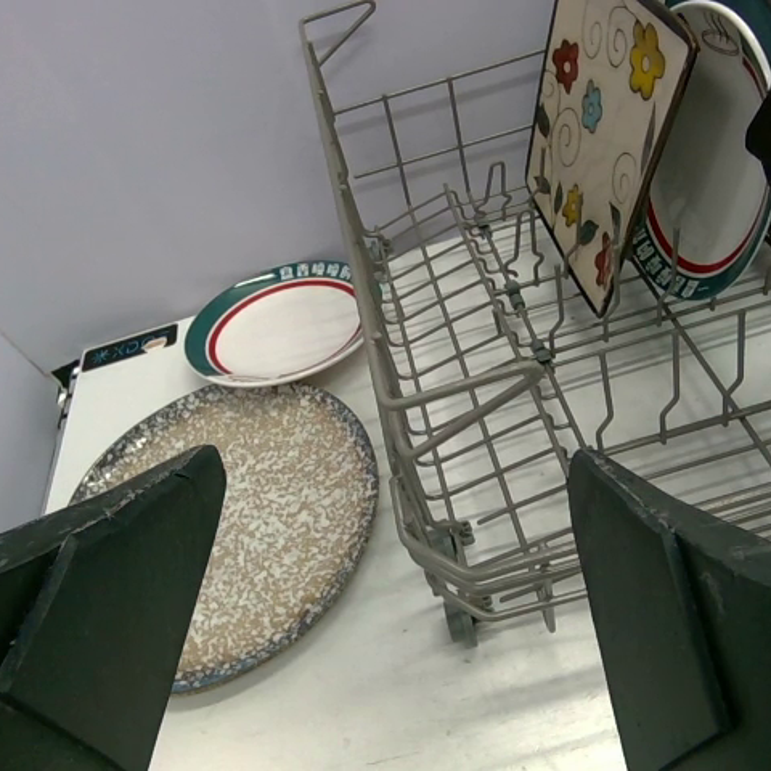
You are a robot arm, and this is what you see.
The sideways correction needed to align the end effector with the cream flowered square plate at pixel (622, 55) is 14.4 cm right.
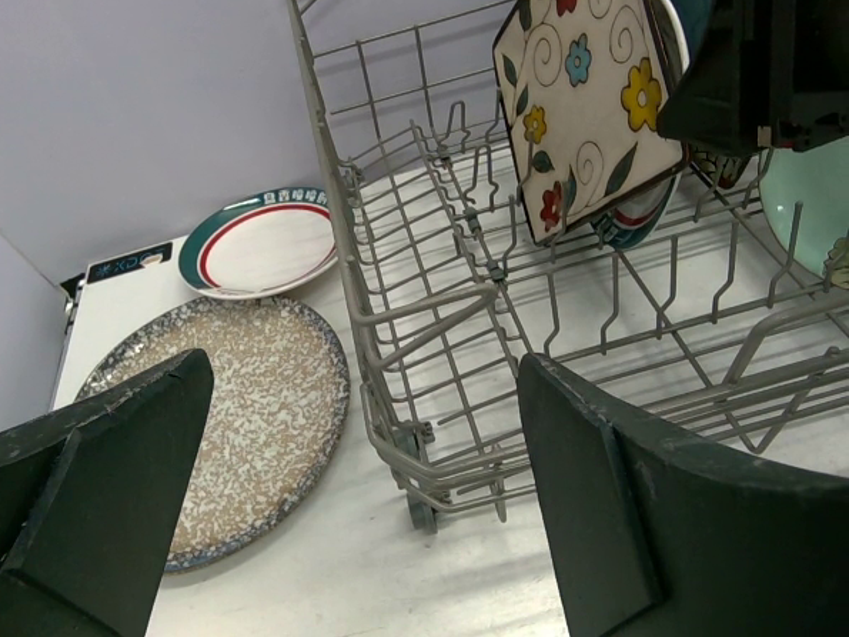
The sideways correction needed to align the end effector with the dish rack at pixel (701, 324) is 26.4 cm right.
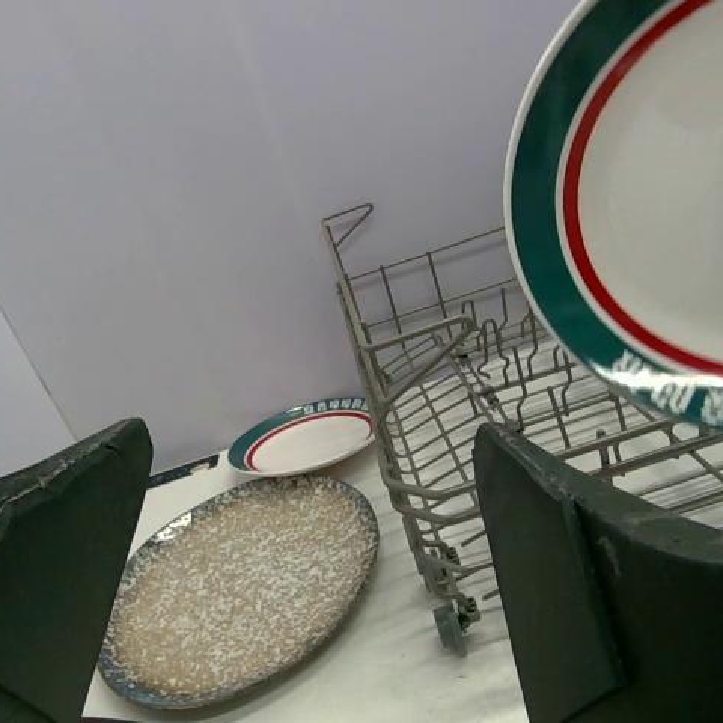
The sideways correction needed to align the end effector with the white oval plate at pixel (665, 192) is 14.5 cm right.
